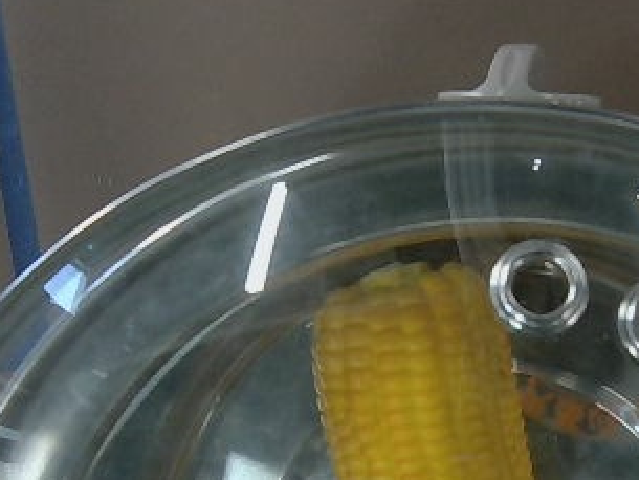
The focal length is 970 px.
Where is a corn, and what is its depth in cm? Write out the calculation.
Position in the image: (420, 403)
Endpoints: (336, 472), (524, 437)
Apparent span = sqrt((524 - 336)^2 + (472 - 437)^2) = 191 px
Real span ≈ 4.8 cm
Depth = focal length * real span / apparent span = 970 * 4.8 / 191 = 24.4 cm
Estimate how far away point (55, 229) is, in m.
0.327
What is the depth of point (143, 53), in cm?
31.6
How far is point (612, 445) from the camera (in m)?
0.280
